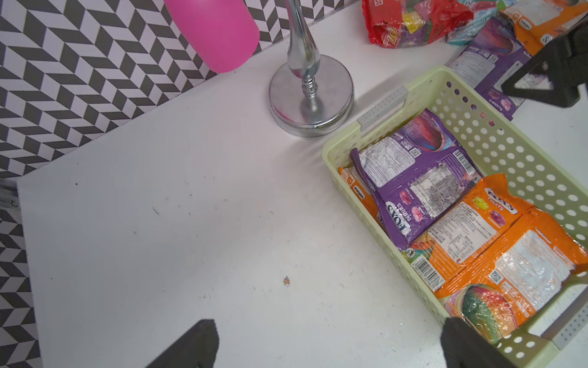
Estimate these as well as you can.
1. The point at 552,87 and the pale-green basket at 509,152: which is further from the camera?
The pale-green basket at 509,152.
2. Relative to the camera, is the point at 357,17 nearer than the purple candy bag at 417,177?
No.
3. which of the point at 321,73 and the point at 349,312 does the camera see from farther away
The point at 321,73.
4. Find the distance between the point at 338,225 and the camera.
34.3 centimetres.
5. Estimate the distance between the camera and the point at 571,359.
24.3 centimetres.
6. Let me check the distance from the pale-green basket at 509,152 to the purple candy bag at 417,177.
11.7 centimetres.
